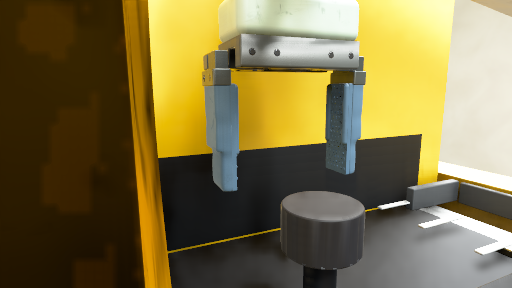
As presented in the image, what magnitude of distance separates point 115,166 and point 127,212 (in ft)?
0.042

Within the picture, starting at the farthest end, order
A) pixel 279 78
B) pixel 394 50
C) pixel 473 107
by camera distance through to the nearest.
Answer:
pixel 473 107, pixel 394 50, pixel 279 78

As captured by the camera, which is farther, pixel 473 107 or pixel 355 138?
pixel 473 107

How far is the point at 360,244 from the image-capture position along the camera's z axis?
18.1 centimetres

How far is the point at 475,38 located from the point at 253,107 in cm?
296.5

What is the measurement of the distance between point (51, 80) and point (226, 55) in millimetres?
138

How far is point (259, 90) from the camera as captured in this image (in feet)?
1.036

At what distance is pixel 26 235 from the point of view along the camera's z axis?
7.1 centimetres

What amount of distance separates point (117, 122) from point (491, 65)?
308.2 cm

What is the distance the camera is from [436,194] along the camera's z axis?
418 millimetres

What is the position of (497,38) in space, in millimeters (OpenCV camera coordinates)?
(1880, -821, 2361)

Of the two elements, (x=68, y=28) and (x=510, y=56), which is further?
(x=510, y=56)

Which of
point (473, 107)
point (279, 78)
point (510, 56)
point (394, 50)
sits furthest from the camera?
point (473, 107)

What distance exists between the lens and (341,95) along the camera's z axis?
0.249 metres

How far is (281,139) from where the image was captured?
1.100ft

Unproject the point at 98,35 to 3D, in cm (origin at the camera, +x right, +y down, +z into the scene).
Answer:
(-3.7, -2.5, 7.1)

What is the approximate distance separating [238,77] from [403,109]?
23.5 cm

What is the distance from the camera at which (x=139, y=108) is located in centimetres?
3.6

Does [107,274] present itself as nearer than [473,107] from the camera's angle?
Yes

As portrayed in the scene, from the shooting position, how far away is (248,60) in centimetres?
19.2

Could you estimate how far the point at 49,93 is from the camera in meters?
0.069

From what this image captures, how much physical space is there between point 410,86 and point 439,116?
0.075m

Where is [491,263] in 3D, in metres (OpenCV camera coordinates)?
(0.218, 0.111, 0.281)
